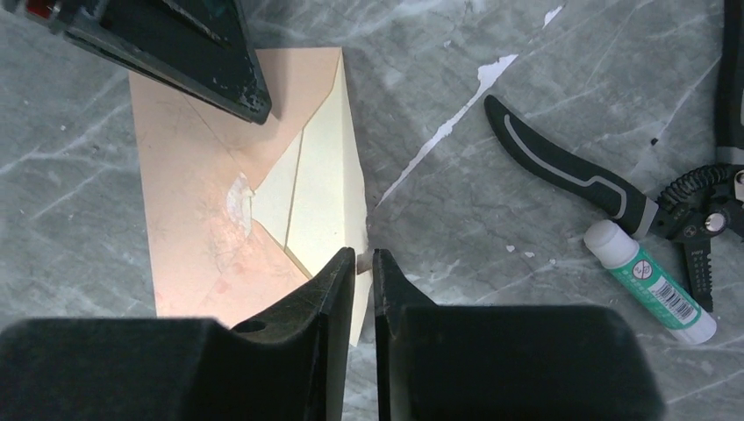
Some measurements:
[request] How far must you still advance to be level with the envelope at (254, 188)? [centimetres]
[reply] 6.0 cm.
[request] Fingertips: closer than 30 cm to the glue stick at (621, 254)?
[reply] Yes.
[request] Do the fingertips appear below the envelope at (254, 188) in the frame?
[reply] Yes.
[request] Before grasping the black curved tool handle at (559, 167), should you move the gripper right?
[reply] Yes.
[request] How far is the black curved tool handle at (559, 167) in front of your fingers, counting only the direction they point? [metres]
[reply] 0.054 m.
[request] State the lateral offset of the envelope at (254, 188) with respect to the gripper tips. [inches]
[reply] 2.4 in left.
